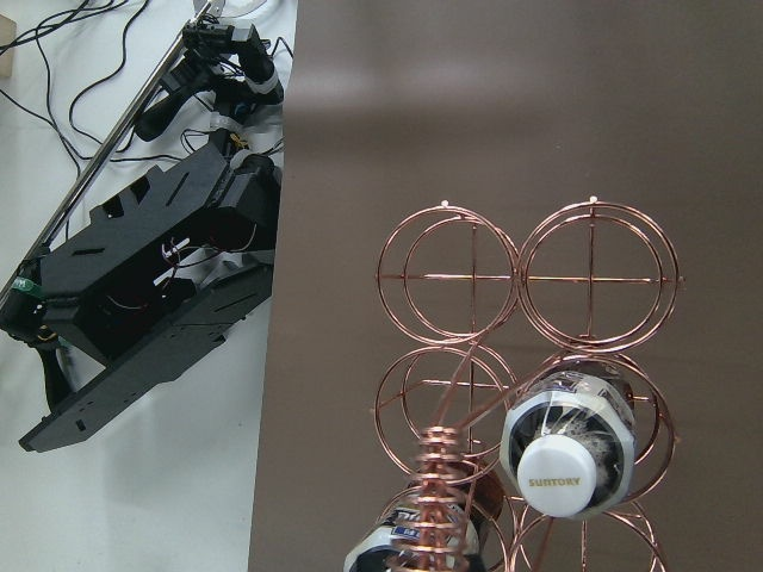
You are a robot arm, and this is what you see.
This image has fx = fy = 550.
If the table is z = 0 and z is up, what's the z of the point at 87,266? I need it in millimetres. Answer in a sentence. Relative to the table, the height of the point at 87,266 is 71 mm.
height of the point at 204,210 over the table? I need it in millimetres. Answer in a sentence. Measured up from the table, the point at 204,210 is at 42 mm.
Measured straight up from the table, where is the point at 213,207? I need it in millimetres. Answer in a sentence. Measured up from the table, the point at 213,207 is at 39 mm.
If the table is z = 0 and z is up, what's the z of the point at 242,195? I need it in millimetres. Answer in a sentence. Relative to the table, the height of the point at 242,195 is 25 mm.
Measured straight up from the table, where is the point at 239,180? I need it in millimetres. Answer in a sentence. The point at 239,180 is 16 mm above the table.
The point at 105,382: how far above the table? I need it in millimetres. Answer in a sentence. Measured up from the table, the point at 105,382 is at 38 mm.
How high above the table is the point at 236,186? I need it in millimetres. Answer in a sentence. The point at 236,186 is 21 mm above the table.
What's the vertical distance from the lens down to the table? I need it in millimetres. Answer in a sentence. The camera is 532 mm above the table.
